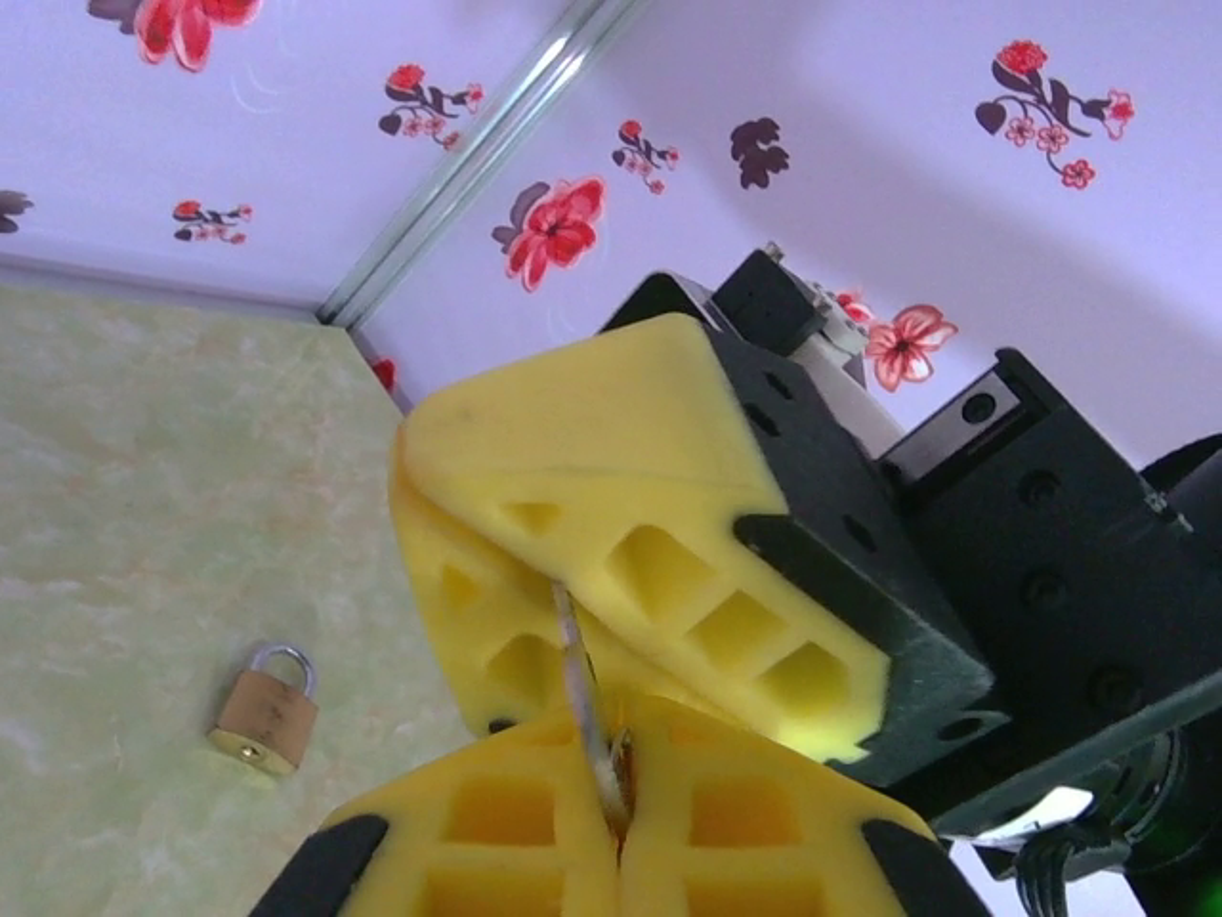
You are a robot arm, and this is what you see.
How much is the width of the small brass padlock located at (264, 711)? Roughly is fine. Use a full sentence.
The real width of the small brass padlock located at (264, 711) is roughly 5 cm.
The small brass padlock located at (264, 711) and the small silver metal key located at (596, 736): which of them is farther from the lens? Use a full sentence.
From the camera's viewpoint, the farther of the small brass padlock located at (264, 711) and the small silver metal key located at (596, 736) is the small brass padlock.
